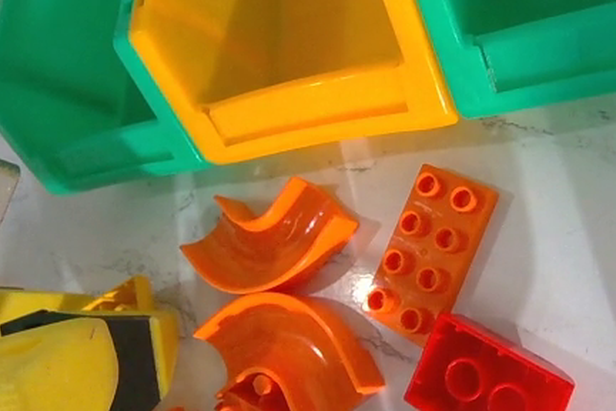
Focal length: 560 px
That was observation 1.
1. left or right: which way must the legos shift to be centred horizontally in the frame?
left
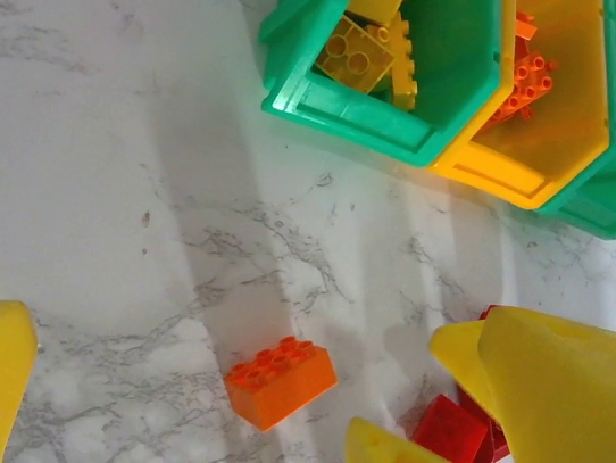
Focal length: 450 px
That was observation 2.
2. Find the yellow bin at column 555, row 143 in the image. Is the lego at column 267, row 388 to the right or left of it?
left
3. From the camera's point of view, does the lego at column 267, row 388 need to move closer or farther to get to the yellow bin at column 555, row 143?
farther
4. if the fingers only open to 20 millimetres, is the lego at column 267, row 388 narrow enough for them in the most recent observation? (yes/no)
no
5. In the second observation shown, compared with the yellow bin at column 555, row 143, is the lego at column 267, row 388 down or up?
down
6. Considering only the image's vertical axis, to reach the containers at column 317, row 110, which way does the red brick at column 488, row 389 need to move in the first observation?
up
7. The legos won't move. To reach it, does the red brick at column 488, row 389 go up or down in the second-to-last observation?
up
